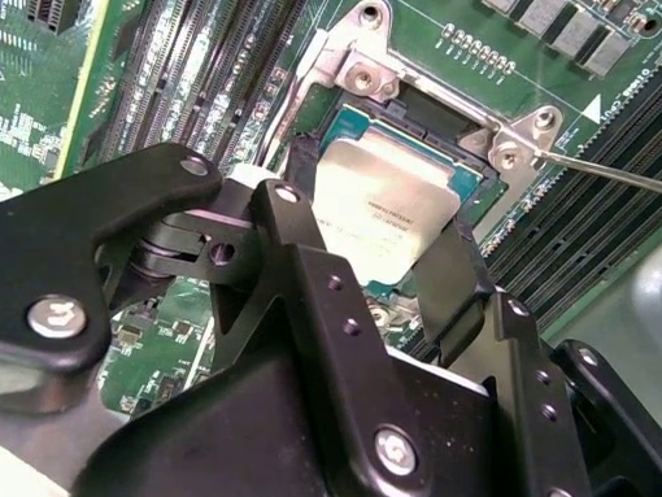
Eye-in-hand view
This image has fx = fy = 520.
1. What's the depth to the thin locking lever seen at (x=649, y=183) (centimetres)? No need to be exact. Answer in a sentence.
The z-distance from the camera to the thin locking lever seen at (x=649, y=183) is 11 cm.
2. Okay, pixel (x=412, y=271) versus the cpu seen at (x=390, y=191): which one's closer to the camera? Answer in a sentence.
When pixel (x=412, y=271) and the cpu seen at (x=390, y=191) are compared by distance to the camera, the closer is the cpu seen at (x=390, y=191).
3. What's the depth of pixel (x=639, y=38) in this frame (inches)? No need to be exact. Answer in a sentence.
Relative to the camera, pixel (x=639, y=38) sits at a depth of 5 in.
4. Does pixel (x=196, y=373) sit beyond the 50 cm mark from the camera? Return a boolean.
False
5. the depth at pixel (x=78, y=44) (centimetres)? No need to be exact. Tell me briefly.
Pixel (x=78, y=44) is at a depth of 13 cm.
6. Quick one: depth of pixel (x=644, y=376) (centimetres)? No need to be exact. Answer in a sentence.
Seen from the camera, pixel (x=644, y=376) lies at a depth of 16 cm.
